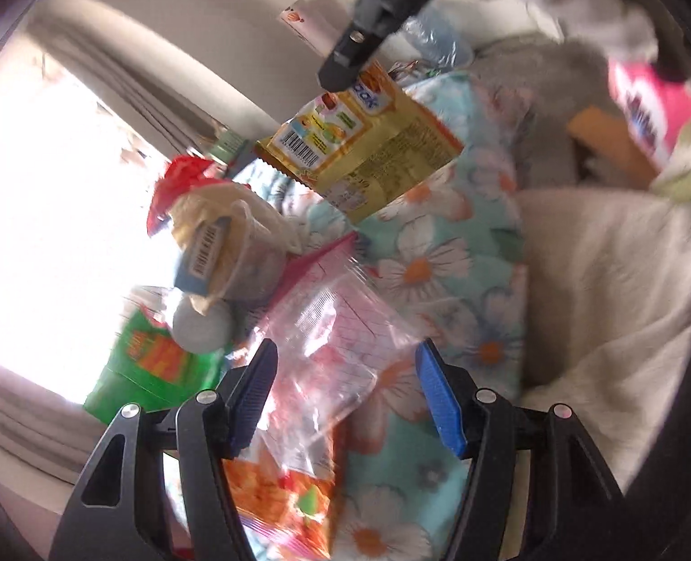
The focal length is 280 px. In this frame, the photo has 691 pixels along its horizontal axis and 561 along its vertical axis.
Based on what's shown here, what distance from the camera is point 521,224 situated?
172 mm

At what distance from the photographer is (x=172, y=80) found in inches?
39.44

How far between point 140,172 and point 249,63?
1.367 meters

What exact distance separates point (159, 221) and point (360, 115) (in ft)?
0.765

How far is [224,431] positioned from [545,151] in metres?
0.928

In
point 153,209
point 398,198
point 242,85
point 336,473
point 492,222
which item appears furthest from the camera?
point 242,85

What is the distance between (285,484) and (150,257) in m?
0.236

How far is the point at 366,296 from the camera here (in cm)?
15.7

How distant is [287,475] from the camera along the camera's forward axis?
0.136 metres

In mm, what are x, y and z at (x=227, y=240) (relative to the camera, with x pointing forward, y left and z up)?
(208, 95, 32)

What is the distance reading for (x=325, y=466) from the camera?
121mm

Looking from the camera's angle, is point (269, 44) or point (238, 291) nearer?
point (238, 291)

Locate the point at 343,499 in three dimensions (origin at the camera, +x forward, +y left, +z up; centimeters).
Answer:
(11.6, 0.1, -12.0)

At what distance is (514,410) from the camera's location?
2.52 inches

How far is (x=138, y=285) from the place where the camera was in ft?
6.179

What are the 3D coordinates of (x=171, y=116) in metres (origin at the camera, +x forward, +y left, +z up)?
(1.146, 1.001, 0.929)

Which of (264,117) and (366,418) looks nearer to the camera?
(366,418)

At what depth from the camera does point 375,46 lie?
10.7 cm

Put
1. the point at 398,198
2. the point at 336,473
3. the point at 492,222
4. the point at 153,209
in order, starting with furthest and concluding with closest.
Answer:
1. the point at 153,209
2. the point at 398,198
3. the point at 492,222
4. the point at 336,473

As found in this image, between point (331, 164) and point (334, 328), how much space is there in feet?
0.348

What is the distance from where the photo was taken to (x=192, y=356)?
0.954ft

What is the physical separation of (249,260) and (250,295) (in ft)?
0.125
